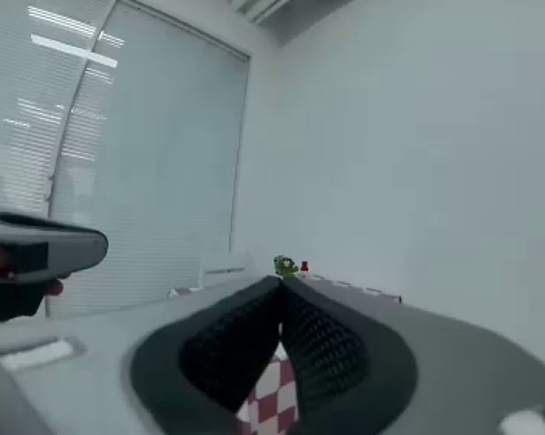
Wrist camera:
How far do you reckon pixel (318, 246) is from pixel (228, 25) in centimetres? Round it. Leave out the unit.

176

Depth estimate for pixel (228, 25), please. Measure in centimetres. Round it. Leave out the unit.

141

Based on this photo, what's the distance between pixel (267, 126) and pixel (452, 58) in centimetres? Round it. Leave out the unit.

133

